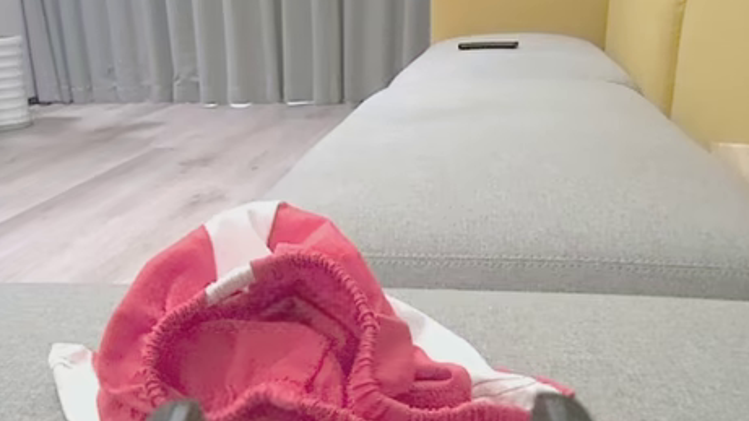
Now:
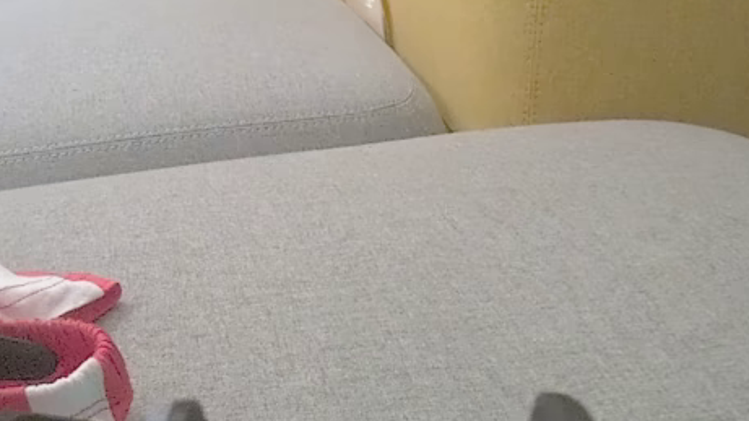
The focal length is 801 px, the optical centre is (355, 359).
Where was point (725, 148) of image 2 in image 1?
out of view
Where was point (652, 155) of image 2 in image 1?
out of view
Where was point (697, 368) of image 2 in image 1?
out of view
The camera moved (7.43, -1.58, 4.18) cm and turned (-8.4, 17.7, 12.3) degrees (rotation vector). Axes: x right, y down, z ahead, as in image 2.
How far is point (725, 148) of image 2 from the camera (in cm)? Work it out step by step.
In image 1: out of view, so can't triangulate
Depth: about 47.7 cm
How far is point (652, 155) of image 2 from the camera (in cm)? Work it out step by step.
In image 1: out of view, so can't triangulate
Depth: about 45.4 cm
